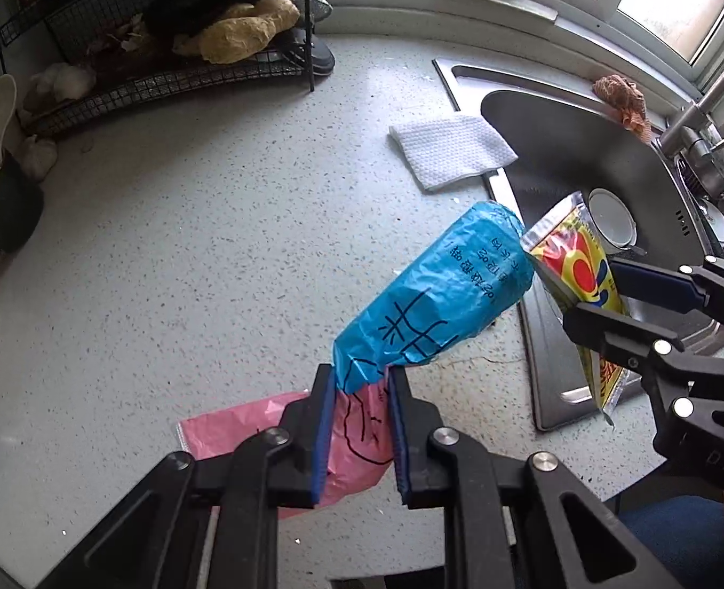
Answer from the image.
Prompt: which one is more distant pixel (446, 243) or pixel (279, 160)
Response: Pixel (279, 160).

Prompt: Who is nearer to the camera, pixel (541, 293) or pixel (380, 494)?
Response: Pixel (380, 494).

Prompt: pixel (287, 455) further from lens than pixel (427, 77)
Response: No.

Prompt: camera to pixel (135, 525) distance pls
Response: 0.043 m.

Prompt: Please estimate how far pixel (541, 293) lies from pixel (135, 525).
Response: 0.275 m.

